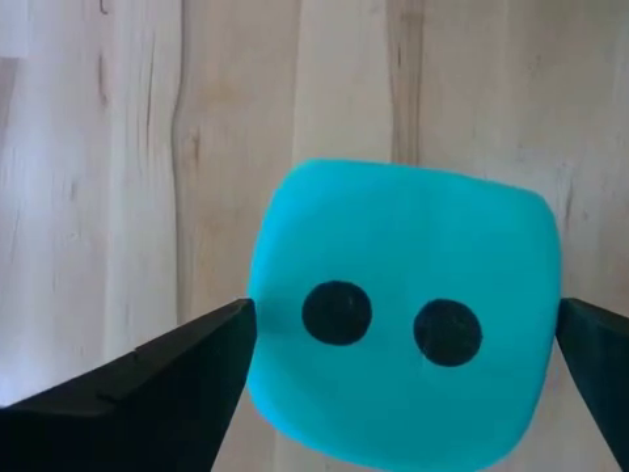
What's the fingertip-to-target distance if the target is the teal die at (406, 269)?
0.5 inches.

